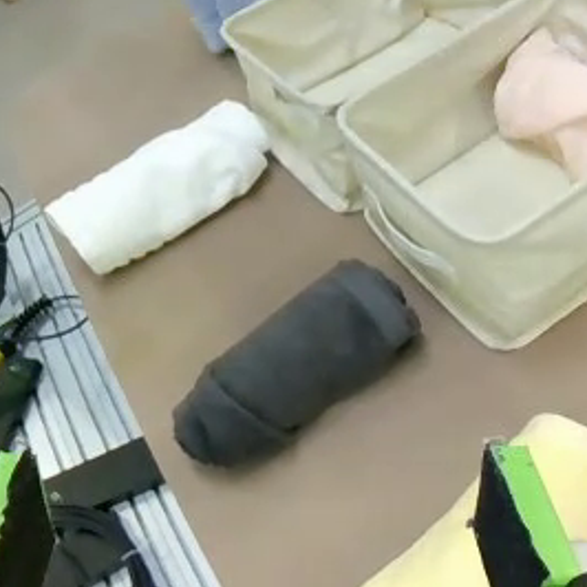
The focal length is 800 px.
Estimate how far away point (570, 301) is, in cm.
61.7
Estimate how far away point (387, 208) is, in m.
0.66
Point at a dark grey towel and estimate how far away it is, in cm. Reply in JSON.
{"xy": [336, 338], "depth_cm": 61.8}
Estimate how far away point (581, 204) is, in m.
0.55
